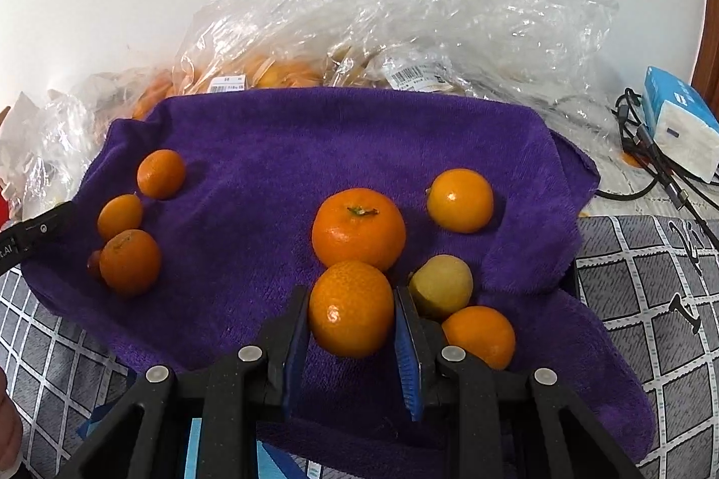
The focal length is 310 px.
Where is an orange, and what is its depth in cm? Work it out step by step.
Pixel: (352, 297)
Edges: (308, 306), (393, 311)
Apparent size = sqrt((393 - 308)^2 + (311 - 306)^2) = 85 px
Physical size ≈ 2.9 cm
Depth = focal length * physical size / apparent size = 310 * 2.9 / 85 = 10.6 cm
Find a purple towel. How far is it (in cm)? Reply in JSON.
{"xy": [265, 156], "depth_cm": 22.0}
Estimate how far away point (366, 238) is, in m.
0.13
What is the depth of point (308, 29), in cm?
26.5
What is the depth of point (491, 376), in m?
0.07
